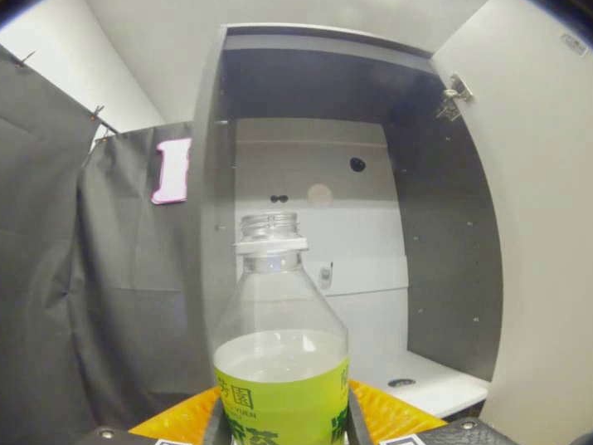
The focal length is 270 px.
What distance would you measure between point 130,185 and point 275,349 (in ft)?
2.779

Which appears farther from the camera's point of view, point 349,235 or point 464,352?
point 349,235

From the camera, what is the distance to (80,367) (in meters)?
0.457

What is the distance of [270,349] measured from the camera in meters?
0.083

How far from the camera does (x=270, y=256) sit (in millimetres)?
102

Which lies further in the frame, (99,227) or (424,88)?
(99,227)

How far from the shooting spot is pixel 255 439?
7.4cm

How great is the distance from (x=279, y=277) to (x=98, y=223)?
32.22 inches

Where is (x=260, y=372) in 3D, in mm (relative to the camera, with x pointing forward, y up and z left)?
(77, -58, 12)

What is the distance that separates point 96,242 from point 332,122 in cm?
74.5

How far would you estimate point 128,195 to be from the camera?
2.327 feet

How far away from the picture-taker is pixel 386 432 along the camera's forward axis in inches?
2.61

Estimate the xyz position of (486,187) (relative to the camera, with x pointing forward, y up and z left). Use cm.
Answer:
(23.8, 5.0, -21.1)

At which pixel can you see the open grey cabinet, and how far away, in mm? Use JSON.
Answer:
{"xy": [446, 258], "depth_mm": 309}

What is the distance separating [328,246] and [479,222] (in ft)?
0.718

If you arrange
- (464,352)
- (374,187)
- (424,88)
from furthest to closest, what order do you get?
(374,187), (424,88), (464,352)

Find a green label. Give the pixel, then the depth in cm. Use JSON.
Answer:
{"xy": [282, 391], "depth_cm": 7.4}

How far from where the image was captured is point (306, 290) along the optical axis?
10.2cm

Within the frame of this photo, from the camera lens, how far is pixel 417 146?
0.371 meters
